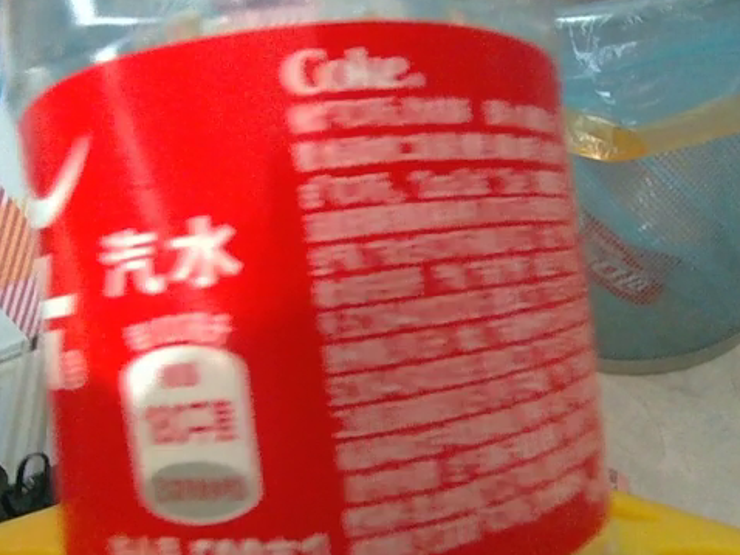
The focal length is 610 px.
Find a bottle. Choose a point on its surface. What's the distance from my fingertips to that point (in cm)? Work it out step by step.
Where the fingertips would meet: pixel (358, 515), depth ≈ 9.3 cm
Bottle: pixel (319, 338), depth ≈ 4.8 cm
Ahead = object depth − fingertip depth = 4.8 − 9.3 = -4.5 cm
Right of the fingertips ≈ -0.4 cm
Down from the fingertips ≈ -3.1 cm
Straight-line distance = √(ahead² + right² + down²) = √((-4.5)² + (-0.4)² + (-3.1)²) = 5.5 cm
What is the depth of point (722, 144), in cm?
29.7
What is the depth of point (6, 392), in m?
0.641
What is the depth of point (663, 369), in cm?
44.3
